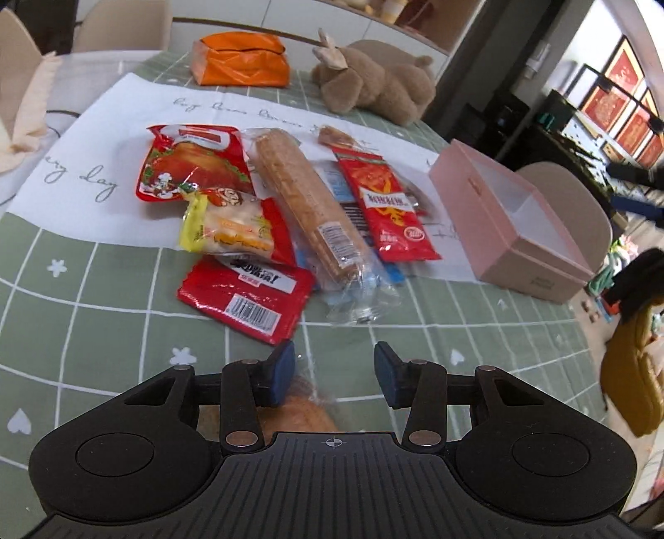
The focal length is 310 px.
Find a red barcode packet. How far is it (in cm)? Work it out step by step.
Location: (245, 301)
Edge pixels: (193, 266), (301, 312)
Size in pixels = sqrt((301 - 193)**2 + (312 - 266)**2) = 117 px
Physical size ~ 7.2 cm
Distance = focal length * physical size / size in pixels = 310 * 7.2 / 117 = 19.1 cm
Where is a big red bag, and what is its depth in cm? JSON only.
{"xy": [193, 164], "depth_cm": 21.7}
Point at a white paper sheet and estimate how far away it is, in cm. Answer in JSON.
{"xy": [125, 125], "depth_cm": 24.2}
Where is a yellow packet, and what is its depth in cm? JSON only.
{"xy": [226, 232], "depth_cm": 17.8}
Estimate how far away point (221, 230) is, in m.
0.18
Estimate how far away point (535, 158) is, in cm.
178.9
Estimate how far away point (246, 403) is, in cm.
7.4
